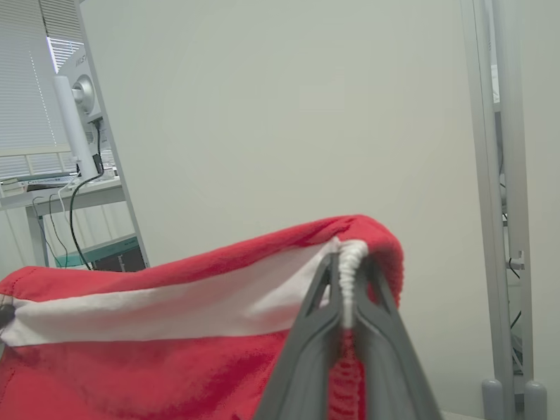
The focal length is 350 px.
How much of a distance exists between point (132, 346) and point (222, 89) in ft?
2.382

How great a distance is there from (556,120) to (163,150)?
89.4 cm

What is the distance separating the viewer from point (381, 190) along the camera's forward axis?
660mm

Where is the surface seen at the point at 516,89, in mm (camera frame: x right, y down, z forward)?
(376, -193, 496)

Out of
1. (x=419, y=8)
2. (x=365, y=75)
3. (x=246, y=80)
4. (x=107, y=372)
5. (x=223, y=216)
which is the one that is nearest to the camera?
(x=107, y=372)

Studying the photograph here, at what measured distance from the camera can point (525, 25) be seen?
1.533ft

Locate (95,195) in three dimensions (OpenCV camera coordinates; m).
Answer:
(-0.575, -0.047, 1.214)

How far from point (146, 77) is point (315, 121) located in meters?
0.516

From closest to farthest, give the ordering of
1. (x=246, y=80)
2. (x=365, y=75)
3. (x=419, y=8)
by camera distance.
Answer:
1. (x=419, y=8)
2. (x=365, y=75)
3. (x=246, y=80)

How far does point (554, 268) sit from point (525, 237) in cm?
6.9

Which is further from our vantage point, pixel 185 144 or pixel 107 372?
pixel 185 144

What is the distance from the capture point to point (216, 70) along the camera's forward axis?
835 mm

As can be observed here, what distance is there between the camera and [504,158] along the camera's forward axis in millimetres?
530

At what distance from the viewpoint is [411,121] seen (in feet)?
1.980

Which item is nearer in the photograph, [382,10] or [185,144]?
[382,10]

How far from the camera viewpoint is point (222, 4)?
2.587 feet

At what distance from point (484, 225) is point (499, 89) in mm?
233

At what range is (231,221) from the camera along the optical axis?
90.0 centimetres

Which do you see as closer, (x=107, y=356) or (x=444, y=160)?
(x=107, y=356)

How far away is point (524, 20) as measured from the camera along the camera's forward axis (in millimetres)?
467

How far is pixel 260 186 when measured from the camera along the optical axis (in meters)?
0.827

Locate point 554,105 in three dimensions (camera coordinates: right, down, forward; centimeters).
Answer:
(41.9, -16.2, 46.6)

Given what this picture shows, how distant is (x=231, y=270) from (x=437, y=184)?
1.804 ft
